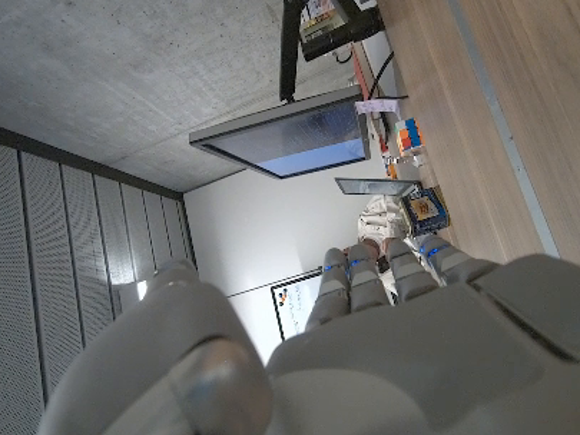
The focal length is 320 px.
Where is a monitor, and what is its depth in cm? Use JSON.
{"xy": [298, 139], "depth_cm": 76.8}
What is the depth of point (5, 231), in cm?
130.4
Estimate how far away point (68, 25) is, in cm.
105.7
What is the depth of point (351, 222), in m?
2.325
